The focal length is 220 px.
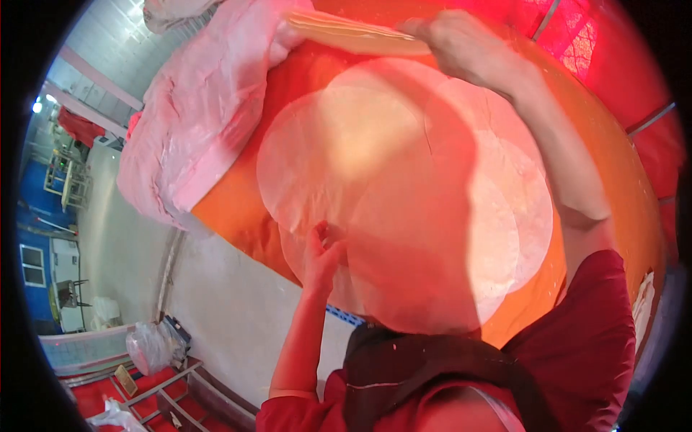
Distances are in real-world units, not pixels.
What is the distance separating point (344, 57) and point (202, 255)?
142.9 cm

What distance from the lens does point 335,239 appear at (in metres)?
0.42

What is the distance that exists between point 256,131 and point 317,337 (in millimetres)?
467

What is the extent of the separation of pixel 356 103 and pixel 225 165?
1.112 ft

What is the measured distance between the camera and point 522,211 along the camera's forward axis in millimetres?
406

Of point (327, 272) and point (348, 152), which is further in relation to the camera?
point (348, 152)

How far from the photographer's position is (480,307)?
0.38 metres

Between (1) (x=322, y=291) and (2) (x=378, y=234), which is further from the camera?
(2) (x=378, y=234)

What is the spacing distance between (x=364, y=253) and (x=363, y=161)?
187mm

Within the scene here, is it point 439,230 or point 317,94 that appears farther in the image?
point 317,94

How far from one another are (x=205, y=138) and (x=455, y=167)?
1.918ft

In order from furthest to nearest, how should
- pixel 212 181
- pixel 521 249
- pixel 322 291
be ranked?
pixel 212 181, pixel 521 249, pixel 322 291

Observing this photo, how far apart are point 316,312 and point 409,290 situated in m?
0.19

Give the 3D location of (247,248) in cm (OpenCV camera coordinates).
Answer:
(-23.3, 7.0, 44.0)

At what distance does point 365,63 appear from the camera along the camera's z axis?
1.598 ft

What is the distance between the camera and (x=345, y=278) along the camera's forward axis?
15.99 inches

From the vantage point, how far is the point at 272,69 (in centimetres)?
49.3

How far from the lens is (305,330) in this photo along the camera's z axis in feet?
0.98

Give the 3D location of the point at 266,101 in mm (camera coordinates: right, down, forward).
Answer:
(-227, -296, 480)

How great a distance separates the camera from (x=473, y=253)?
1.304ft

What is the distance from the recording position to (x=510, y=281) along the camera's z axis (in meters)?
0.39

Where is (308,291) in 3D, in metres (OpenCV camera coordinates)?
(-0.066, 0.108, 0.299)

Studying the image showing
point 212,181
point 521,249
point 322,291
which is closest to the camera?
point 322,291
